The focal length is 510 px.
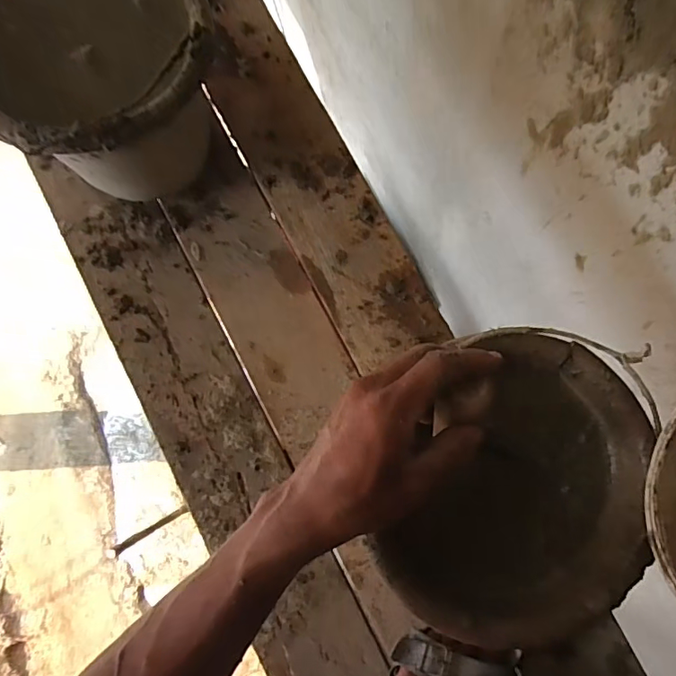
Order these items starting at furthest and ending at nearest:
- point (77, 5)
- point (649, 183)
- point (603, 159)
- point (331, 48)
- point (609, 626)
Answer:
1. point (331, 48)
2. point (603, 159)
3. point (649, 183)
4. point (77, 5)
5. point (609, 626)

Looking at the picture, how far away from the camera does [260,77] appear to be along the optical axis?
0.704 metres

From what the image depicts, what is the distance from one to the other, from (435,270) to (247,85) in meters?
1.154

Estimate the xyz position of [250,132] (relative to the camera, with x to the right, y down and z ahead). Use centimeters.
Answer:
(-10.1, -24.6, 69.7)

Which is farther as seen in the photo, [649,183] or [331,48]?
[331,48]

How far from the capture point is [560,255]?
0.950m

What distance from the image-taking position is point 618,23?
59.1cm

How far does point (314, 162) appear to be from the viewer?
664 mm

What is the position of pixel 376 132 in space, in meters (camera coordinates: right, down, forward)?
(0.134, -0.610, 1.668)

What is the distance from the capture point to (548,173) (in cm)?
85.7

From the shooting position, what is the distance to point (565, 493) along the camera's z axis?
412mm

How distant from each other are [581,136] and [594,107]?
0.180 ft

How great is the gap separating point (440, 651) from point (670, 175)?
2.008 feet

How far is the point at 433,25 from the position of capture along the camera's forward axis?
3.276 ft

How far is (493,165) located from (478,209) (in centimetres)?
18.0

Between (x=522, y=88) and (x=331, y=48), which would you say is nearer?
(x=522, y=88)

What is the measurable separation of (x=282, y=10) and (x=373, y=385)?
1864mm

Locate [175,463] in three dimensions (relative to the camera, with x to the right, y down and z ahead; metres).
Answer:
(-0.178, 0.146, 0.578)

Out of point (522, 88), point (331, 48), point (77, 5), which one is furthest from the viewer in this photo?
point (331, 48)

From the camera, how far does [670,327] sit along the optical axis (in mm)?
711

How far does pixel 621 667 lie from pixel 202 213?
0.708 metres

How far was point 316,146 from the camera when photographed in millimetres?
669

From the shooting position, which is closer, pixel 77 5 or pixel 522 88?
pixel 77 5
